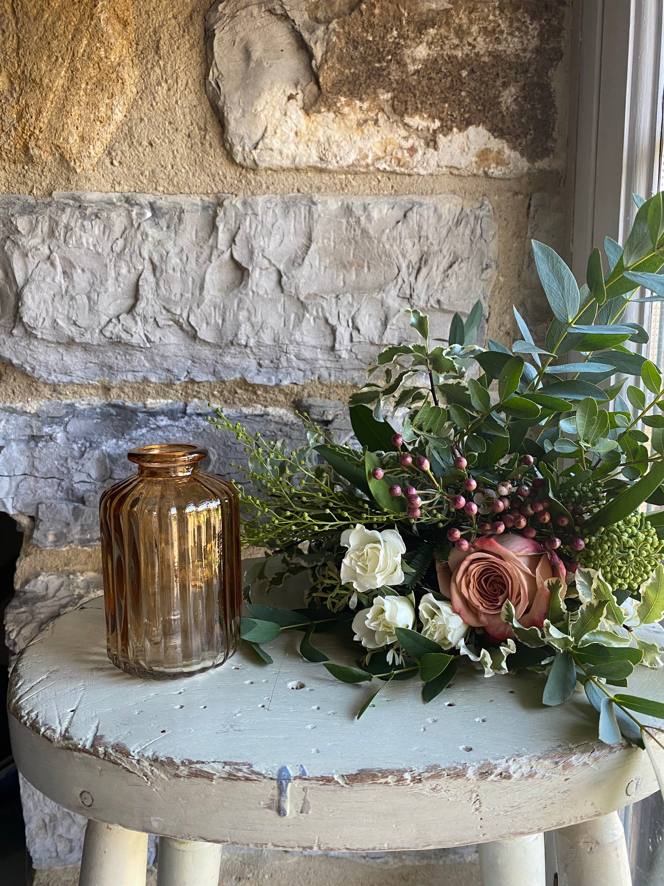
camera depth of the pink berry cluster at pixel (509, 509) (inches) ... 17.7
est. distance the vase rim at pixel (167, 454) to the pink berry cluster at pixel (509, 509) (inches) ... 6.4
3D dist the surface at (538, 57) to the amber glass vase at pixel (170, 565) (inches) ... 15.5
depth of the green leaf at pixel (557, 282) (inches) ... 16.9
